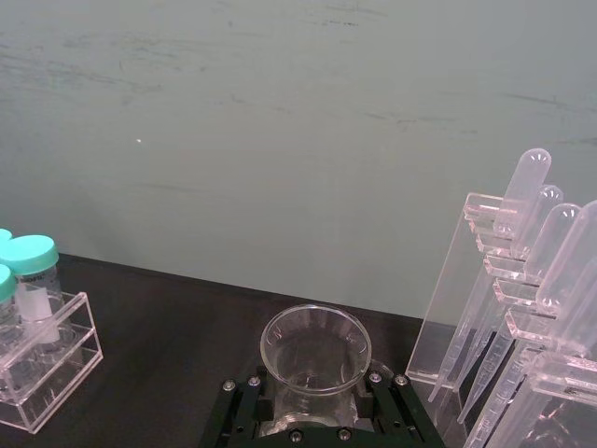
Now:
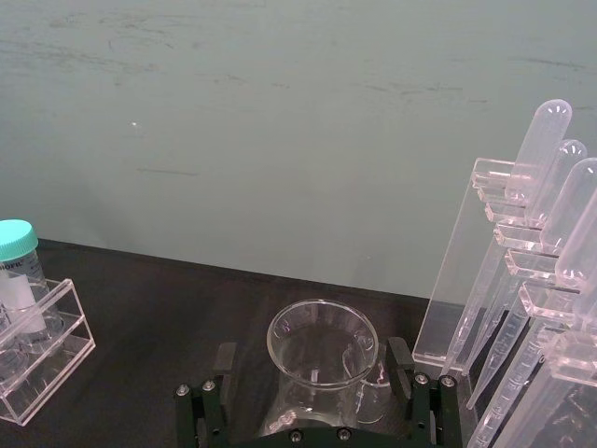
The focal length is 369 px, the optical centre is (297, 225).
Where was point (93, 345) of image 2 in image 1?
[101, 357]
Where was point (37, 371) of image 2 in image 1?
[48, 381]
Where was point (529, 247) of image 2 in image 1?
[514, 277]
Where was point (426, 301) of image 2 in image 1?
[420, 321]
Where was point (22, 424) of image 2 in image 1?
[34, 432]
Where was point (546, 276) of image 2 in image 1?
[528, 303]
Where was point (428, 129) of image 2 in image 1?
[422, 156]
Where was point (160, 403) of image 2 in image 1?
[166, 414]
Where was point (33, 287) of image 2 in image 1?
[50, 300]
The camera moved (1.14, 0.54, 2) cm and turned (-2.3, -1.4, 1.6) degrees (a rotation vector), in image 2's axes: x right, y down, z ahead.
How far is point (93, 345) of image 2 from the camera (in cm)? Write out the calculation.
Same point in image 1: (101, 357)
Lens distortion: small
With the camera's turn undone = (101, 357) rotated by (2.3, 1.4, -1.6) degrees = (118, 344)
Parallax in x = 118 − 93 = 25 px
Pixels from centre = 118 − 297 = -179 px
Depth = (focal length × move right − pixels from centre × move ahead) ÷ parallax = (369 × 1.14 − (-179) × 2) ÷ 25 = (420.66 − (-358)) ÷ 25 = 778.66 ÷ 25 = 31.1 cm
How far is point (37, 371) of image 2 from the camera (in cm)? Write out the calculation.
Same point in image 1: (48, 381)
Lens distortion: small
With the camera's turn undone = (48, 381) rotated by (2.3, 1.4, -1.6) degrees = (69, 368)
Parallax in x = 69 − 37 = 32 px
Pixels from centre = 69 − 297 = -228 px
Depth = (focal length × move right − pixels from centre × move ahead) ÷ parallax = (369 × 1.14 − (-228) × 2) ÷ 32 = (420.66 − (-456)) ÷ 32 = 876.66 ÷ 32 = 27.4 cm
